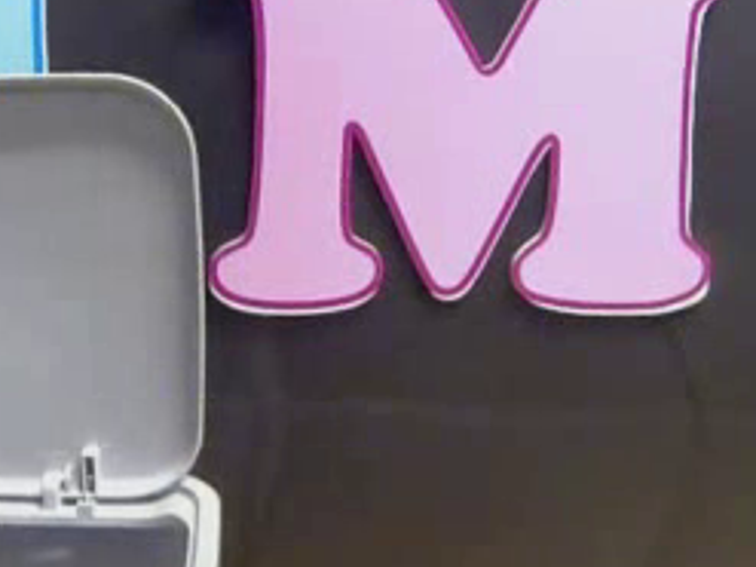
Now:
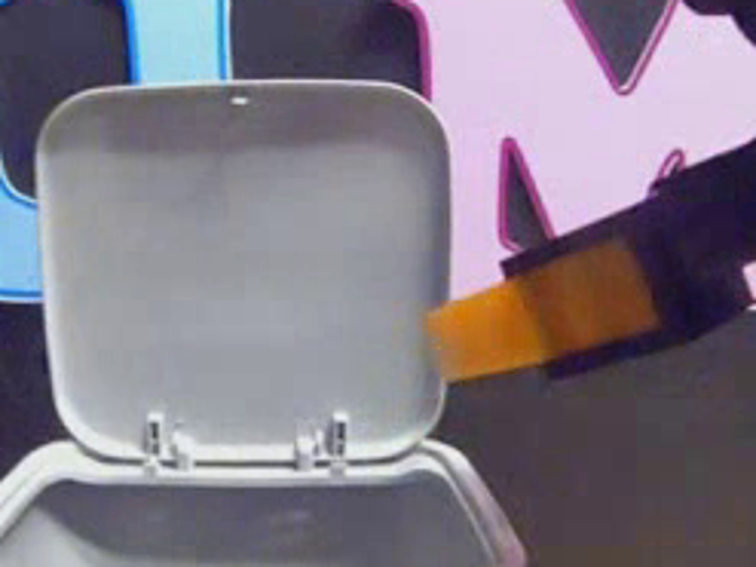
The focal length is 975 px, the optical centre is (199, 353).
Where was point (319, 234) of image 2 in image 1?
[53, 247]
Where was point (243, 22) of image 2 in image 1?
[60, 1]
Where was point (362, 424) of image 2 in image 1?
[114, 458]
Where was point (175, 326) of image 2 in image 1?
out of view
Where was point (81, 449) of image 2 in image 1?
out of view
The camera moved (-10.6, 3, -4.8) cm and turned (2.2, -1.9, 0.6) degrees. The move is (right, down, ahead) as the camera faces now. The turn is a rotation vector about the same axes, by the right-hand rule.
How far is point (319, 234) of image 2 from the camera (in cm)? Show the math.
In image 1: (53, 247)
Lens distortion: too large to triangulate
Depth ~ 45.8 cm
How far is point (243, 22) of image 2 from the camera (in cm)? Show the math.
In image 1: (60, 1)
Lens distortion: too large to triangulate
Depth ~ 67.0 cm
